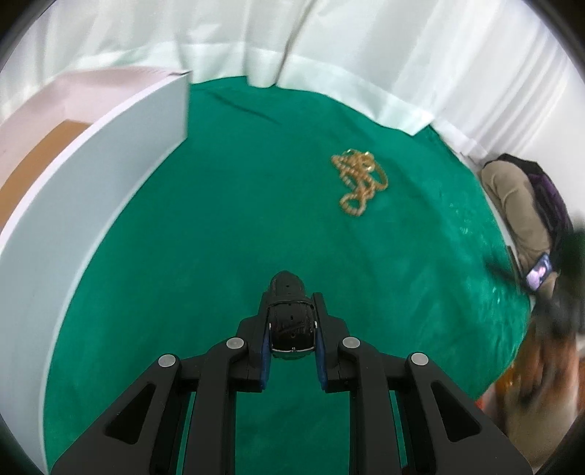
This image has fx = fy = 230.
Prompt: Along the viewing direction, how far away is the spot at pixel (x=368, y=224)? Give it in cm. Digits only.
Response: 26.9

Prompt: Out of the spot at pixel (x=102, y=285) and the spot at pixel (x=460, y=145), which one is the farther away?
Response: spot at pixel (x=460, y=145)

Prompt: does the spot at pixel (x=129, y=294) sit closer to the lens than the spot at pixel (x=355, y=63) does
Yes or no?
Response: Yes

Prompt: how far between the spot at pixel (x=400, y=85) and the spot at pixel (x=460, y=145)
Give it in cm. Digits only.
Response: 53.2

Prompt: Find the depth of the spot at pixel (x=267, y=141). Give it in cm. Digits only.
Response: 30.2

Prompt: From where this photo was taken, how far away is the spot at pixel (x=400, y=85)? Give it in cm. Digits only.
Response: 39.7

